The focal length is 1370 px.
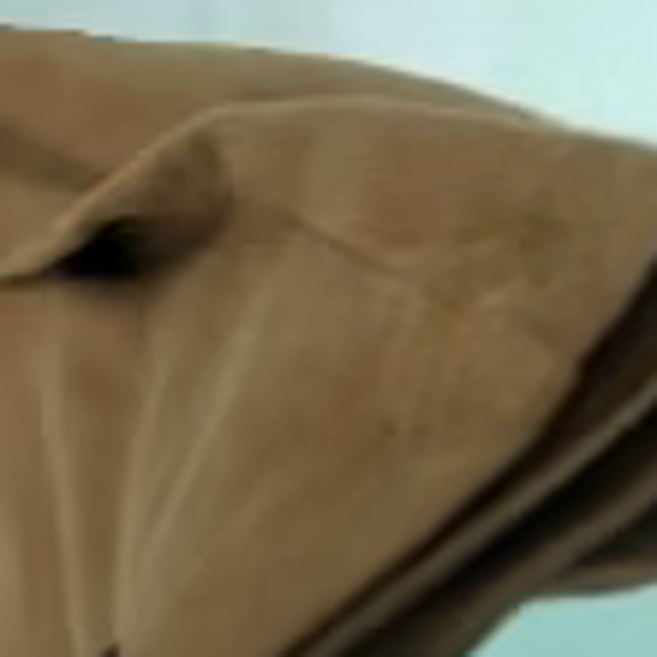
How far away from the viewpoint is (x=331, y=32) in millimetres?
354

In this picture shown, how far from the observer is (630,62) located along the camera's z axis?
33.0cm

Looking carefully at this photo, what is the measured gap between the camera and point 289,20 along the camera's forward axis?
1.174ft

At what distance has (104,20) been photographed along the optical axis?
1.238 feet

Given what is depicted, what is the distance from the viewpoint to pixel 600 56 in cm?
33.2
